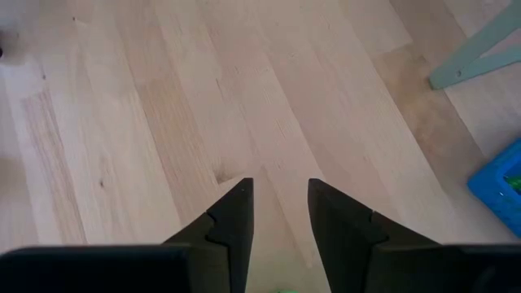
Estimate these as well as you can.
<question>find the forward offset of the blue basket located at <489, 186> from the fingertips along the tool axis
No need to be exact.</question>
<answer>approximately 0.09 m</answer>
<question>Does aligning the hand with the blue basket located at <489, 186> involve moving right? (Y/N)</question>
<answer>Y</answer>
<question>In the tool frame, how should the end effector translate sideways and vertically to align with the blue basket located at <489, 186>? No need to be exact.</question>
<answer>right by 0.17 m, down by 0.05 m</answer>
